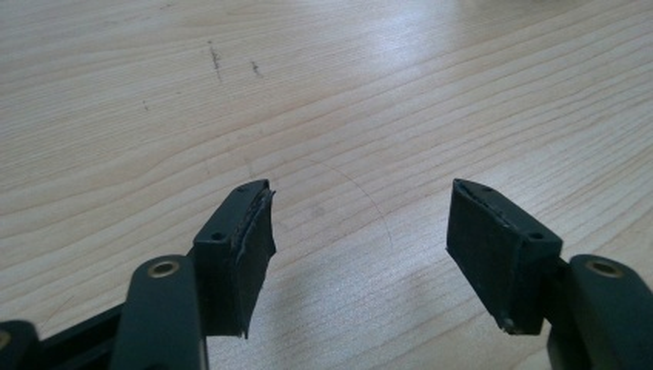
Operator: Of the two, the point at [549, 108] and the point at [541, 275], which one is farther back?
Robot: point at [549, 108]
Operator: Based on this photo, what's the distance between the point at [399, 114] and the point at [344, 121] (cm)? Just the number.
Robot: 2.8
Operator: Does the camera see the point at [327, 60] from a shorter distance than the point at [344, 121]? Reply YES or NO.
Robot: NO.
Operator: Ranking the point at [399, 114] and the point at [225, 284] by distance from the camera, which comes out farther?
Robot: point at [399, 114]
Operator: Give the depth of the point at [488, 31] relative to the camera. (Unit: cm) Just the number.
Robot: 20.4
